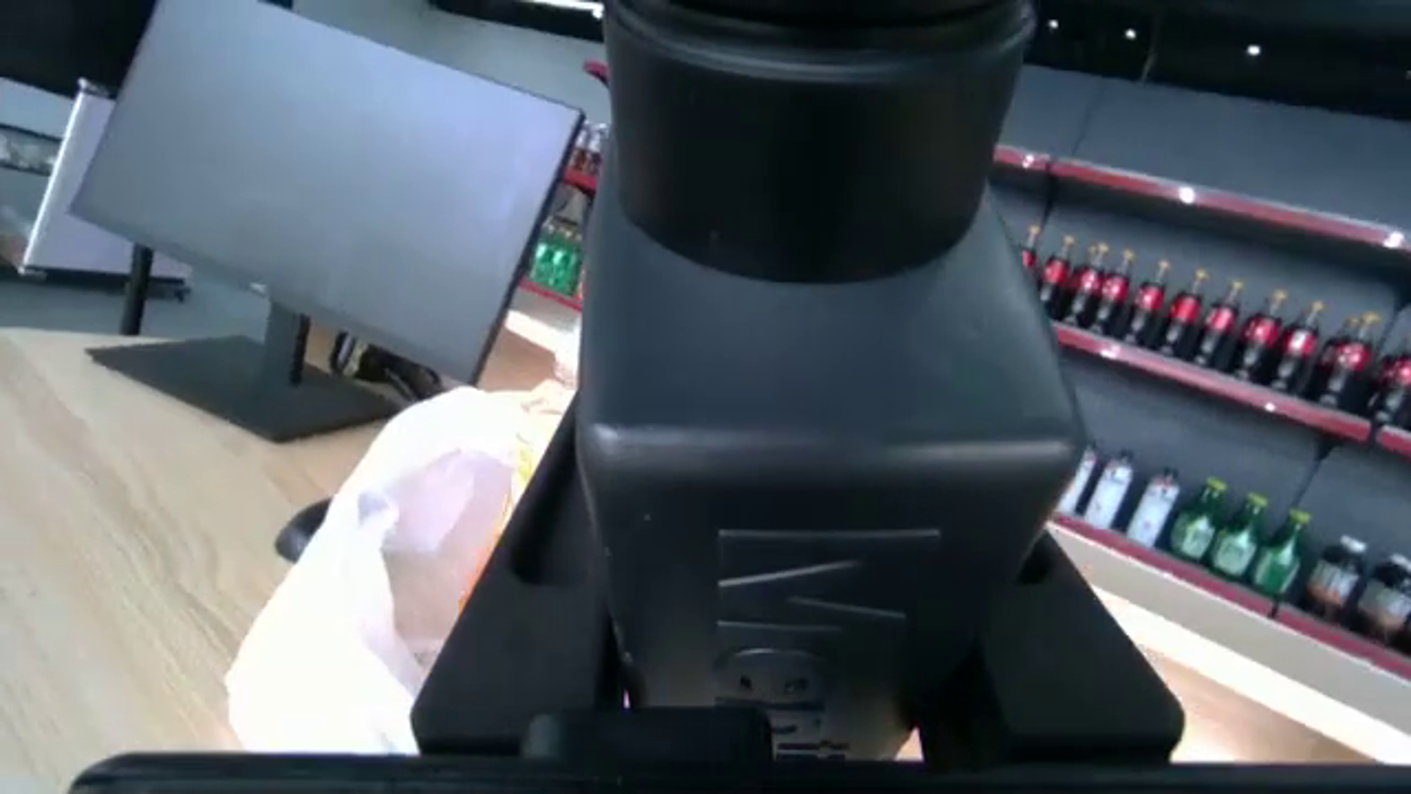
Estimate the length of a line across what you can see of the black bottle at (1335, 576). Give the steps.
Real size ≈ 18.1 cm
Edge pixels: (1320, 616), (1351, 538)
Apparent size = sqrt((1351 - 1320)^2 + (616 - 538)^2) = 84 px
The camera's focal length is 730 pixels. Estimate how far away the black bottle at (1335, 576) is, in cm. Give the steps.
Distance = focal length * real size / apparent size = 730 * 18.1 / 84 = 157.3 cm
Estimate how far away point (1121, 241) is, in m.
2.124
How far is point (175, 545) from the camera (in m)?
0.490
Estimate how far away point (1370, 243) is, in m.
1.801
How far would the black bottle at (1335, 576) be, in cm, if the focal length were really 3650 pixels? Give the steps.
Distance = focal length * real size / apparent size = 3650 * 18.1 / 84 = 786.5 cm
